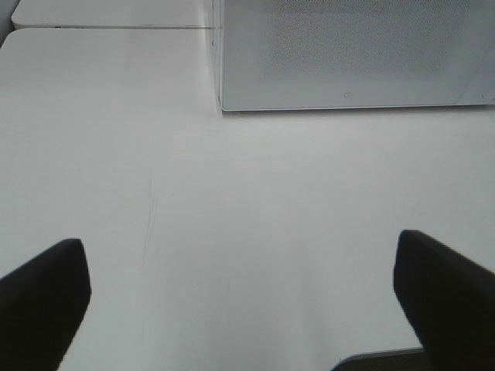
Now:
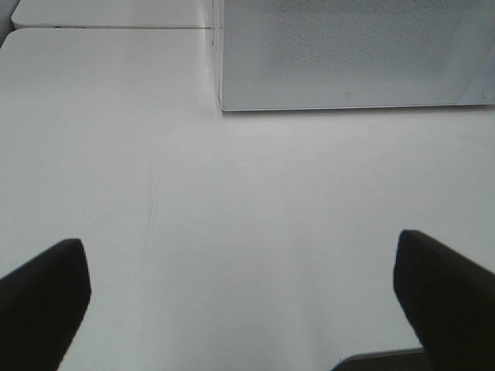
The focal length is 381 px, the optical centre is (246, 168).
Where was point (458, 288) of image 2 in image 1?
on the gripper
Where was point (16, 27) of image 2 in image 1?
[16, 27]
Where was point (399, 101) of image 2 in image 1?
[399, 101]
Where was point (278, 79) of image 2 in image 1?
[277, 79]
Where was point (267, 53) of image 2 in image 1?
[267, 53]
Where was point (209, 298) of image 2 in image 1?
[209, 299]
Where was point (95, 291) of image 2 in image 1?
[95, 291]
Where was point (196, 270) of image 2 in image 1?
[195, 270]
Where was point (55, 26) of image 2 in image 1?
[55, 26]
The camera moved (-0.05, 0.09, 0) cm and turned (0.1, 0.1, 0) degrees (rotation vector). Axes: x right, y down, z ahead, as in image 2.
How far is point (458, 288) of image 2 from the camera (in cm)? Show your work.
Match in image 1: it moves with the camera, so can't triangulate
Depth by eye: about 9.1 cm
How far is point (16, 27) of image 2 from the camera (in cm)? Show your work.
Match in image 1: (16, 27)
Lens distortion: small
With the camera's turn undone = (16, 27) rotated by (-0.1, -0.1, 0) degrees = (15, 28)
Disparity in x = 15 - 16 = -1 px, too small to triangulate
Depth by eye: about 72.6 cm
